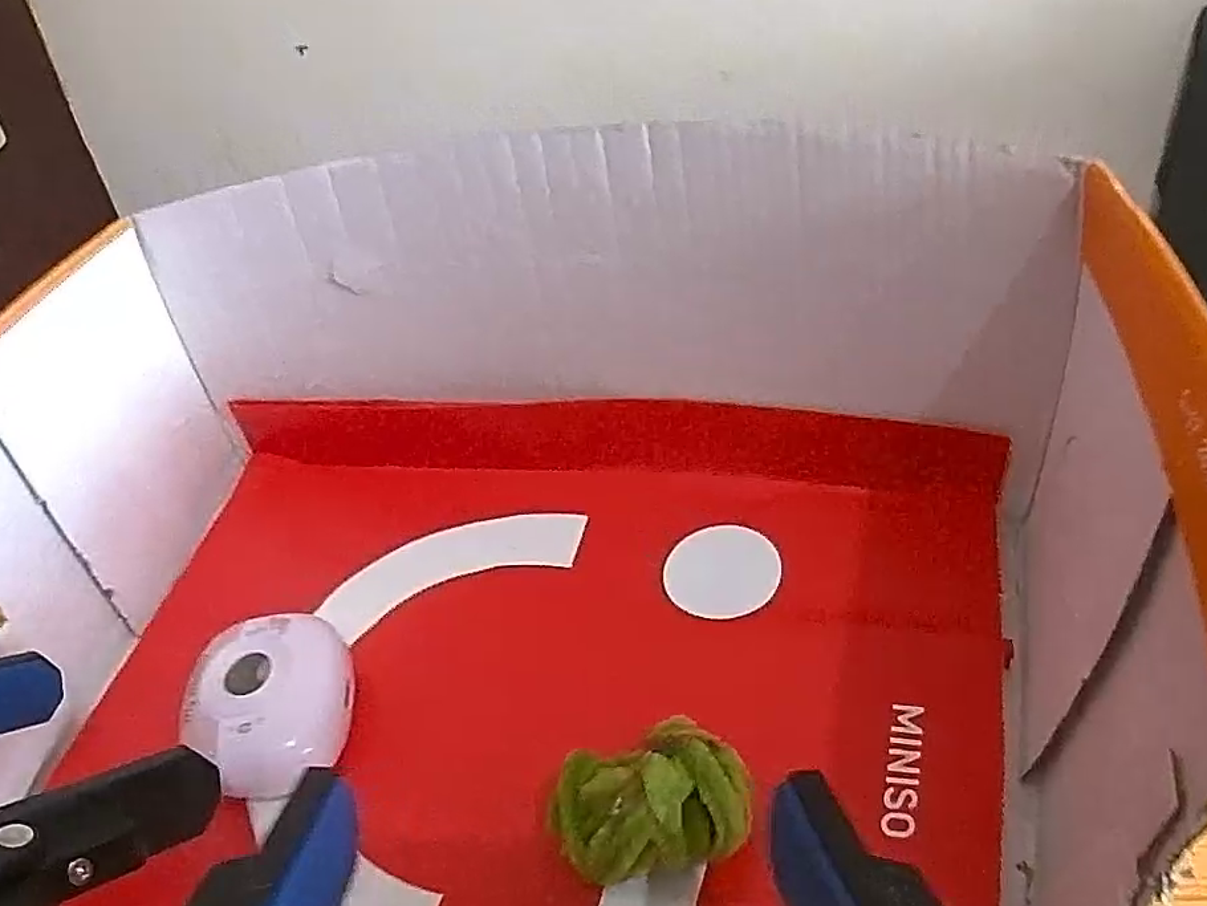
Which is the closer of the two, the green fuzzy ball at (x=678, y=797) or the box at (x=759, y=264)?
Answer: the green fuzzy ball
Okay, and how long is the green fuzzy ball at (x=678, y=797) (mm)?
Answer: 40 mm
I'd like to know the distance between the green fuzzy ball at (x=678, y=797) and the box at (x=759, y=264). (in mm)
Answer: 127 mm
